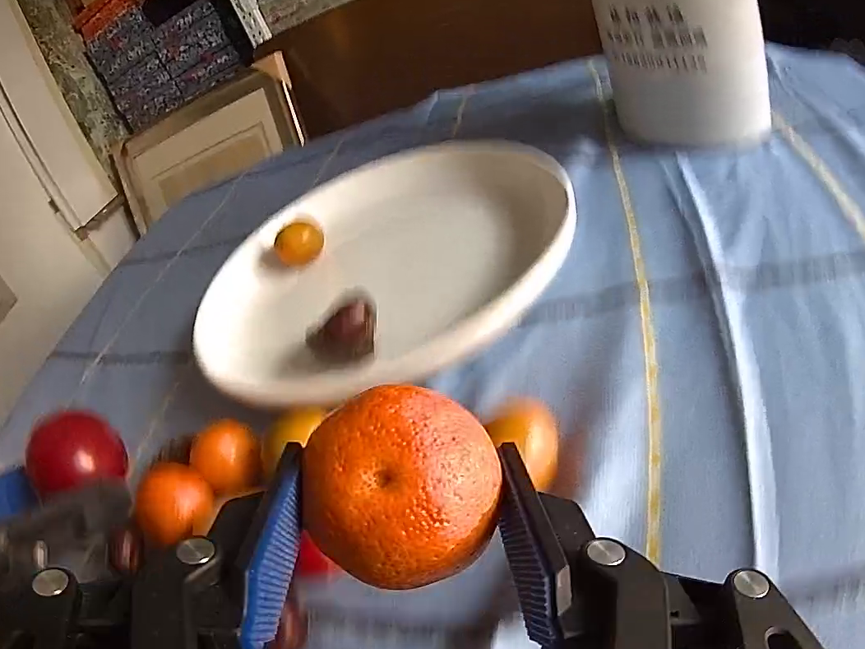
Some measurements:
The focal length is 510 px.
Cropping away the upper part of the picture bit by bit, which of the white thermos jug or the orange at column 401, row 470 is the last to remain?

the orange

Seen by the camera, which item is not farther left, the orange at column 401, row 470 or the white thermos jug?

the white thermos jug

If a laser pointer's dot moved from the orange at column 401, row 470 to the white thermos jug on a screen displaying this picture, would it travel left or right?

right

